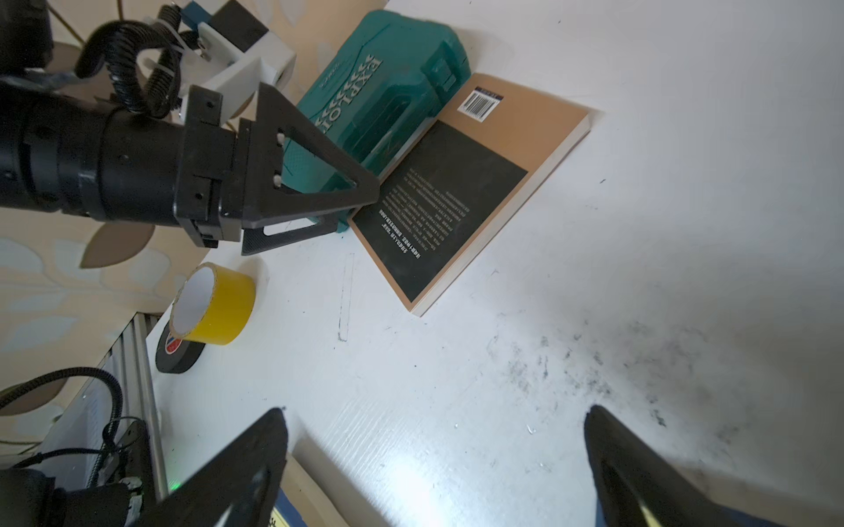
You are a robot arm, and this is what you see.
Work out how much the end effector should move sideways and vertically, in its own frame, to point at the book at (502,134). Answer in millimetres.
65 mm right; 62 mm up
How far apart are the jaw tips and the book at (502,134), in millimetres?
244 mm
